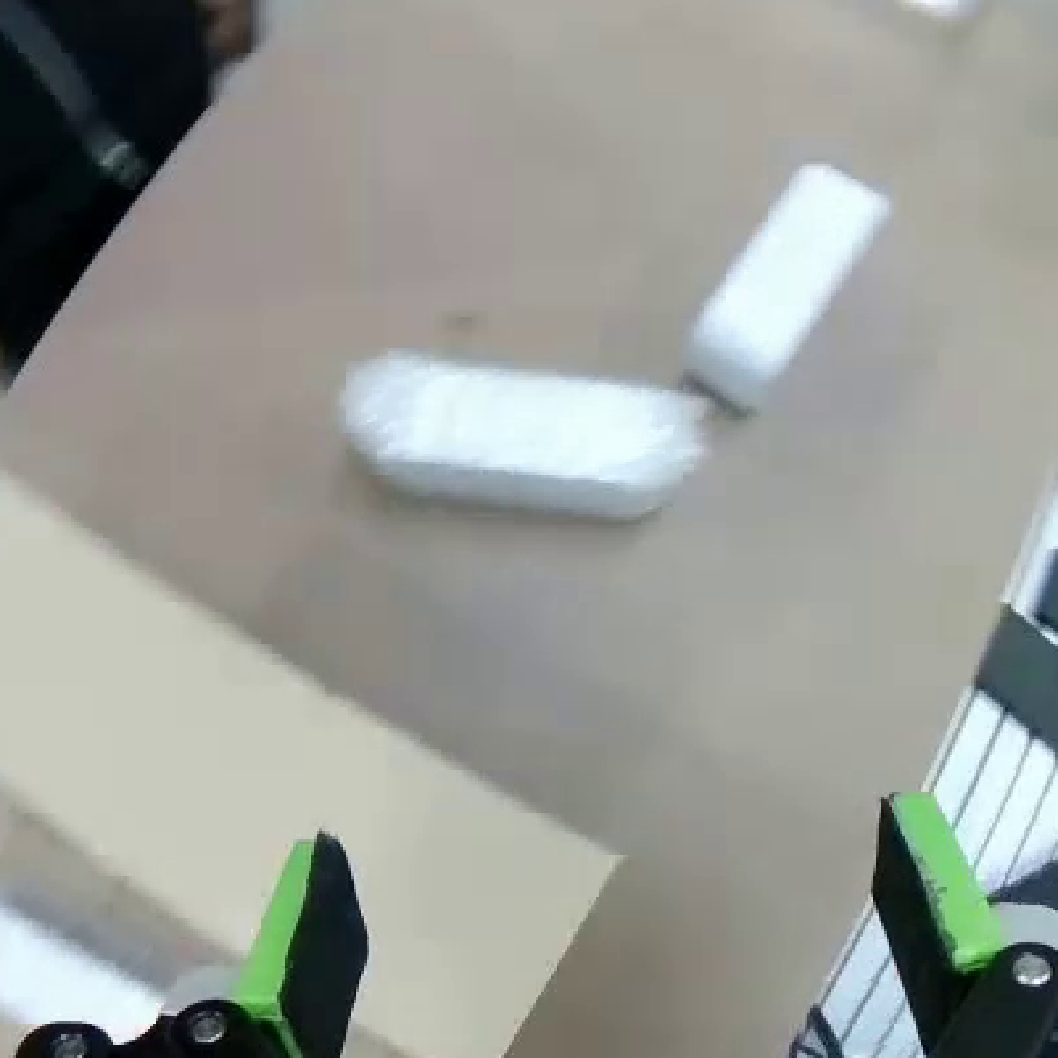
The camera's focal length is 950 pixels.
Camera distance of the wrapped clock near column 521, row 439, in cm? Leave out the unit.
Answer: 45.0
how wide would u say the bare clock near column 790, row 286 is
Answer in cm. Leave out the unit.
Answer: 5.1
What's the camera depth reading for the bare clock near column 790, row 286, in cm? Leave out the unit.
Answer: 47.2
